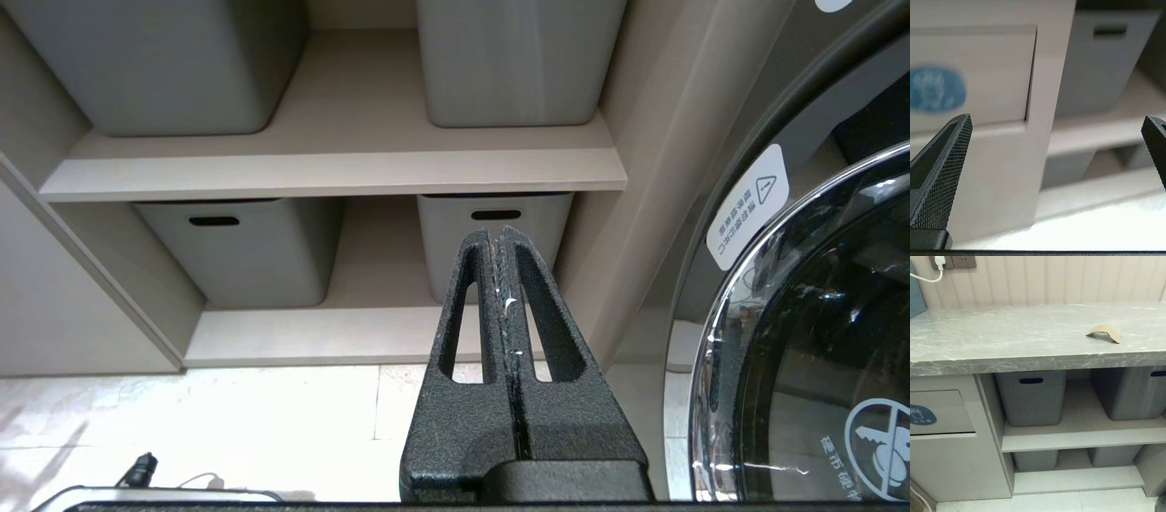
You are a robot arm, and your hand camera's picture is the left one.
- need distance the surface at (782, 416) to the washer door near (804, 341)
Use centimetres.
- 5.9 centimetres
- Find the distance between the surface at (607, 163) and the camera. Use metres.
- 0.587 metres
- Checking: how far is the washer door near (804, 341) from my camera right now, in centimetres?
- 30.6 centimetres
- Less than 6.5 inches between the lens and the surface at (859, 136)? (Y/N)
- N
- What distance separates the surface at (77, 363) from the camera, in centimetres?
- 81.1 centimetres
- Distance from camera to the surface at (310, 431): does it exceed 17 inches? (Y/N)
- Y
